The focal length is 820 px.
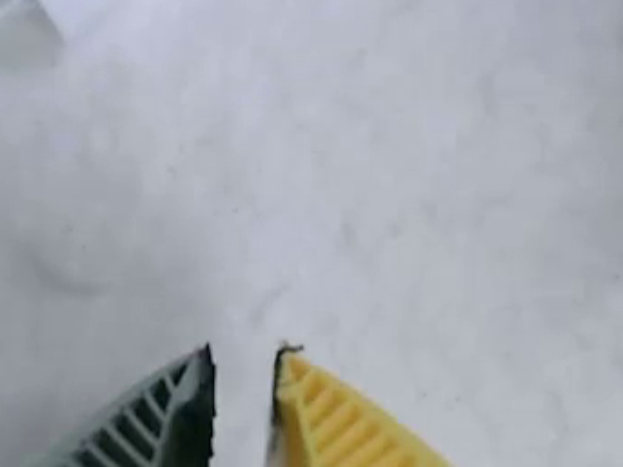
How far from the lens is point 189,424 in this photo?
0.12 m

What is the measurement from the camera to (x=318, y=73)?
183 mm

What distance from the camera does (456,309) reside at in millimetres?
171

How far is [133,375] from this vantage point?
0.540 ft

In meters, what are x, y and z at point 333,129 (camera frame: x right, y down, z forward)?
(0.005, -0.023, 0.180)

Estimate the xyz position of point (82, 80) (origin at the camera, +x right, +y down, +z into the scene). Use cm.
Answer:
(-5.0, -3.4, 18.0)

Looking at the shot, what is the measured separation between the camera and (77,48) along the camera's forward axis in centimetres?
18.1

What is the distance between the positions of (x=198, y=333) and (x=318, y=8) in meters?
0.08

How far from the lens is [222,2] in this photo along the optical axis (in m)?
0.19

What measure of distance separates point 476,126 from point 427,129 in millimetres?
11

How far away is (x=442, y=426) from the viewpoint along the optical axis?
165mm

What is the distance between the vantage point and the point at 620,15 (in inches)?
7.48

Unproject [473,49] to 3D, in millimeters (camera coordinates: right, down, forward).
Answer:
(36, -41, 186)

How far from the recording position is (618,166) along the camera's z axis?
181 millimetres

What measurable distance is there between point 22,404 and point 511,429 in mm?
98

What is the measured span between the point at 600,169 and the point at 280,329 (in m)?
0.08

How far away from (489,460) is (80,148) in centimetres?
10.7

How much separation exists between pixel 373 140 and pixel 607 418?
0.246 ft
